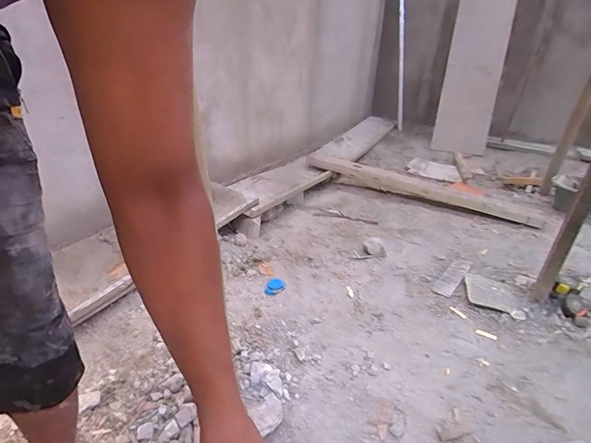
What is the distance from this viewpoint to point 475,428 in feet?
2.720

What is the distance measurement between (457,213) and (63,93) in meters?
1.924

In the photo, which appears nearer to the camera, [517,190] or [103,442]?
[103,442]

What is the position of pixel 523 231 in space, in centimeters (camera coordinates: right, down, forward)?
(120.5, 5.5, 180.2)

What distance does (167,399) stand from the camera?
2.743 ft

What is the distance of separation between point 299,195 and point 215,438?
1724 millimetres

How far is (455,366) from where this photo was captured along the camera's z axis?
987 millimetres

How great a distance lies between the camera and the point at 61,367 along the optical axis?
54.0 cm

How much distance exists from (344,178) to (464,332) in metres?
1.339

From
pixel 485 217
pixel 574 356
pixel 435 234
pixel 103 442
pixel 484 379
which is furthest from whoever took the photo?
pixel 485 217

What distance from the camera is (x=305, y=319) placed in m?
1.125

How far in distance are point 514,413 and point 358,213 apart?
114.4 centimetres

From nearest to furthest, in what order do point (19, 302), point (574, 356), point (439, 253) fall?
point (19, 302), point (574, 356), point (439, 253)

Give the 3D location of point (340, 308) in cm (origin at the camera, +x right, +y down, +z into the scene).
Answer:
(15.8, 30.3, 119.0)

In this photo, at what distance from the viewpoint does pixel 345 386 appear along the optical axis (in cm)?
90.9

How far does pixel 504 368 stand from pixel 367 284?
1.618ft

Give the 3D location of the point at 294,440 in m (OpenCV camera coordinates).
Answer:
(-0.002, 0.495, 0.771)

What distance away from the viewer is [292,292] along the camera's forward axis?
1250 mm

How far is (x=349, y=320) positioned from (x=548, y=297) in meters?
0.757

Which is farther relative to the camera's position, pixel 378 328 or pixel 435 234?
pixel 435 234

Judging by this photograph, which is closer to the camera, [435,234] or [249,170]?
[435,234]

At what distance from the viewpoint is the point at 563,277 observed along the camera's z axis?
4.196ft

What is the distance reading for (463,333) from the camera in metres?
1.108
